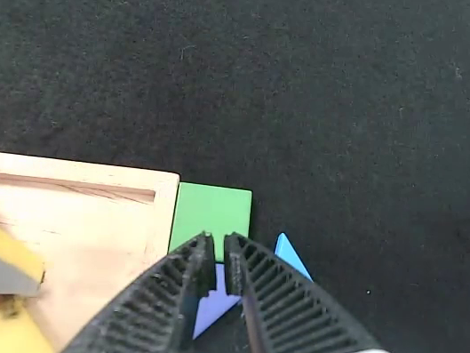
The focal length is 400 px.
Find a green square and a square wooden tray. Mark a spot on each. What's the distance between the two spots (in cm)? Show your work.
Green square: at (219, 211), depth ≈ 18.9 cm
Square wooden tray: at (96, 220), depth ≈ 18.6 cm
Offset across the image ≈ 5.6 cm
Depth offset = 18.9 - 18.6 = 0.3 cm
Straight-line distance = √(offset across the image² + depth offset²) = √(5.6² + 0.3²) = 5.6 cm
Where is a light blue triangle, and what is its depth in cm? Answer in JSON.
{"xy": [290, 251], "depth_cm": 18.6}
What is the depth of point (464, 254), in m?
0.206
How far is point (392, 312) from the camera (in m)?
0.192
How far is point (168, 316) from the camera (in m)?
0.094
